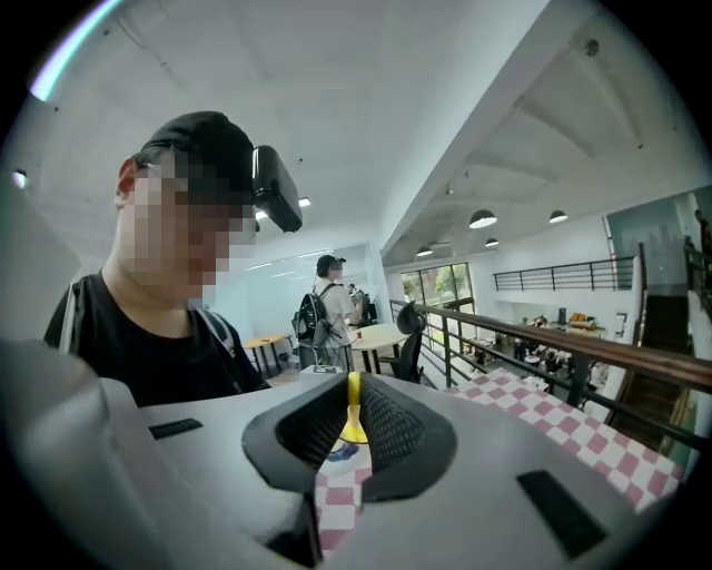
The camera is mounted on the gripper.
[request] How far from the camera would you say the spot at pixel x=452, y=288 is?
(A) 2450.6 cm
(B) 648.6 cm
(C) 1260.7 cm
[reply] (B)
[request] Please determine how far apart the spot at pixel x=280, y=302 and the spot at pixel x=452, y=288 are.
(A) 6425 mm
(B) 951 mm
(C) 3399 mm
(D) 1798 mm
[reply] (A)
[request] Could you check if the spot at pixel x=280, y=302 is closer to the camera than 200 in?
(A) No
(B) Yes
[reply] (B)
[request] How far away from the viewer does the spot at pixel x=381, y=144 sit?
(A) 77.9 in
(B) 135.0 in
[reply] (A)
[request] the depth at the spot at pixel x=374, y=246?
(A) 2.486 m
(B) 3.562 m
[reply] (B)
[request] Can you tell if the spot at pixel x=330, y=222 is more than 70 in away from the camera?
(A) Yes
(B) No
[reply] (A)
